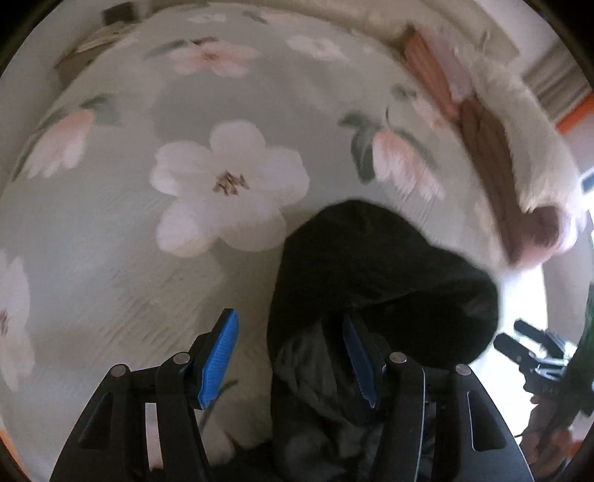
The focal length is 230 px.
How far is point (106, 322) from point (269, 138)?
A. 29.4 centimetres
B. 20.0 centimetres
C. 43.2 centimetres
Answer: A.
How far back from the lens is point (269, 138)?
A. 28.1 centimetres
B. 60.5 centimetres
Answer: A.
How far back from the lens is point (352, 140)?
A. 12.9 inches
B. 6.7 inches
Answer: A.
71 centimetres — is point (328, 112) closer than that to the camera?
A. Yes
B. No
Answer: A.
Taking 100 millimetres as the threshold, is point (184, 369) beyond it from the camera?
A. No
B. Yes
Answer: A.
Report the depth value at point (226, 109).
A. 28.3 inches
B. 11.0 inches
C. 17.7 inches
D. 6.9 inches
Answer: B.
